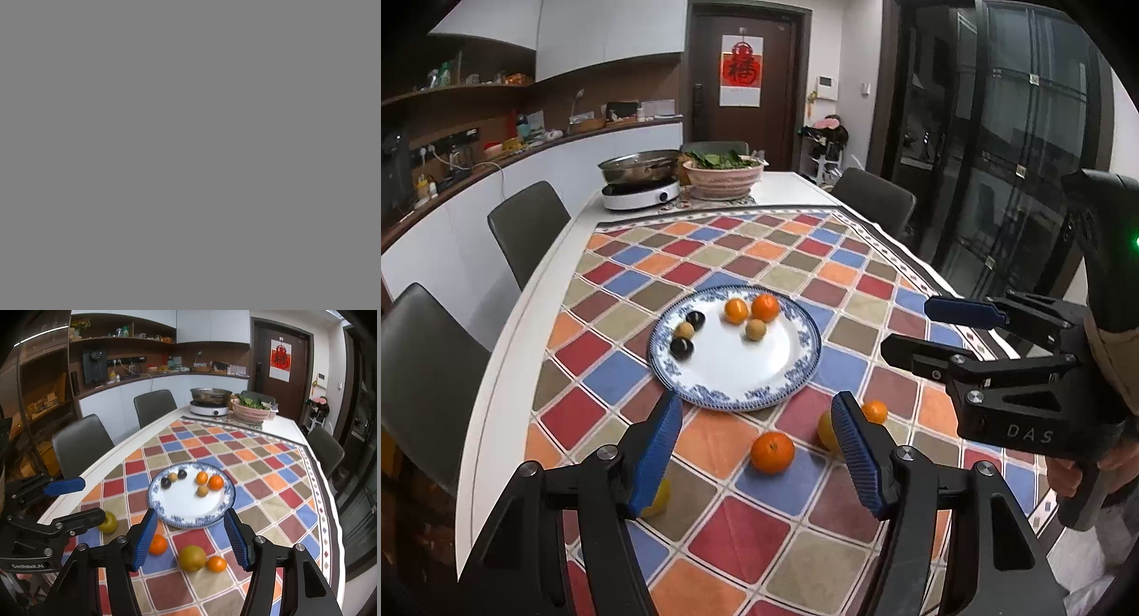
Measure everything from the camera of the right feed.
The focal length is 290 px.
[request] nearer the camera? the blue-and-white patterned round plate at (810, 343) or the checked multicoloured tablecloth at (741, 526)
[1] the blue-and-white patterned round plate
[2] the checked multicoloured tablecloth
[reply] 2
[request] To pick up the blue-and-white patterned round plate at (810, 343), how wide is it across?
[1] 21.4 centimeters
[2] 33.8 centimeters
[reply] 1
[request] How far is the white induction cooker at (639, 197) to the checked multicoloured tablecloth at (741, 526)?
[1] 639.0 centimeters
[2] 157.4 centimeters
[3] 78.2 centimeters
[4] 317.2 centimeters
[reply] 3
